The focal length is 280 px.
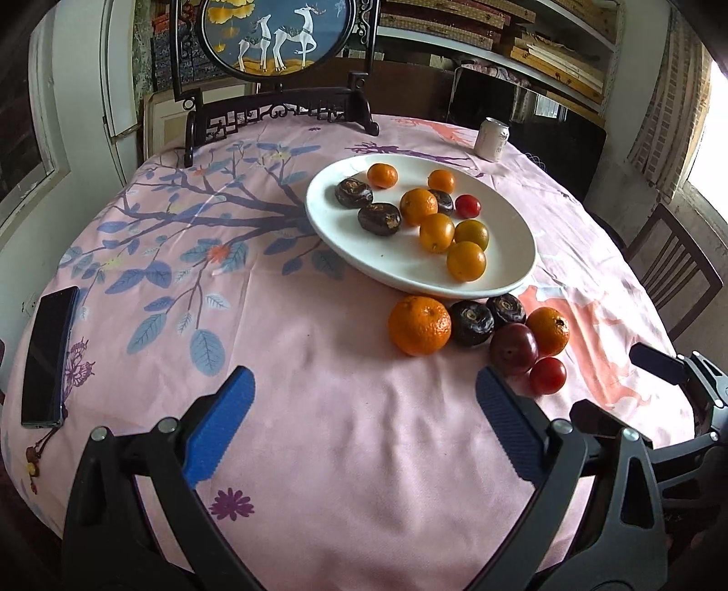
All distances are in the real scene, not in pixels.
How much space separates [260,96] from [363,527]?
61.9 cm

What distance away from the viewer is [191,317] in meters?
0.195

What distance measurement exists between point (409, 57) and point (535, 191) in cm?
104.7

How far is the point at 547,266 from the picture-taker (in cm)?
29.3

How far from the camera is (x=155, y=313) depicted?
192mm

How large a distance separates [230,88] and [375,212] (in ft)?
3.912

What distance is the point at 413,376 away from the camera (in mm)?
189

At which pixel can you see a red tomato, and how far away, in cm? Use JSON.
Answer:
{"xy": [547, 375], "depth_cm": 17.1}

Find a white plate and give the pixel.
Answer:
(328, 223)

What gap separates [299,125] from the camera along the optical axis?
0.516 metres

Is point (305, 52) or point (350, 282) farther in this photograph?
point (305, 52)

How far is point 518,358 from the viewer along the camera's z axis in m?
0.176

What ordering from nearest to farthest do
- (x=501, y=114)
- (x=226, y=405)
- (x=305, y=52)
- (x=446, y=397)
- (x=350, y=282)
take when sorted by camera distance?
1. (x=226, y=405)
2. (x=446, y=397)
3. (x=350, y=282)
4. (x=305, y=52)
5. (x=501, y=114)

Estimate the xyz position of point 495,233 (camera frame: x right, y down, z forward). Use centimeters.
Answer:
(15.9, -6.7, 30.7)

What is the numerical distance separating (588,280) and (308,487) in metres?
0.389

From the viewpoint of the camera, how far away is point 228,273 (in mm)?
231

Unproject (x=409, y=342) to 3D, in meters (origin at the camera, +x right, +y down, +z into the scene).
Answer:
(0.030, 0.036, 0.184)

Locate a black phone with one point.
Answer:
[49, 355]

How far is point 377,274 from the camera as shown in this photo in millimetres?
204
